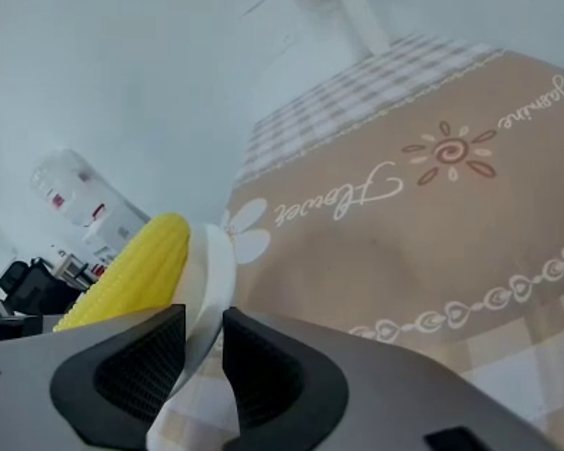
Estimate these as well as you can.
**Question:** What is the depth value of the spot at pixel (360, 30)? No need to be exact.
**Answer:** about 50 cm

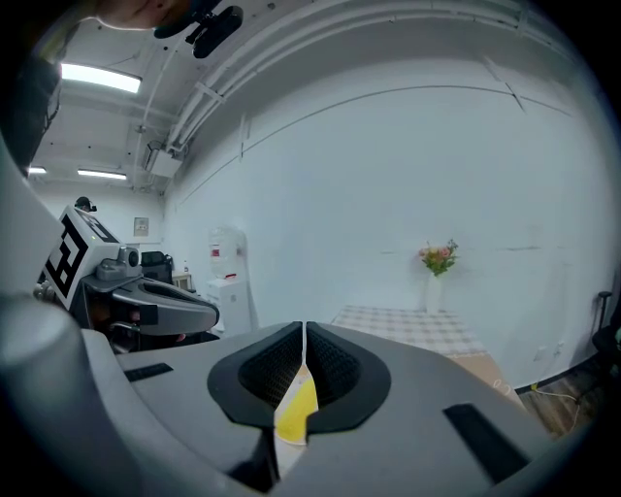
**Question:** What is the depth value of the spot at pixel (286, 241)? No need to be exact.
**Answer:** about 105 cm

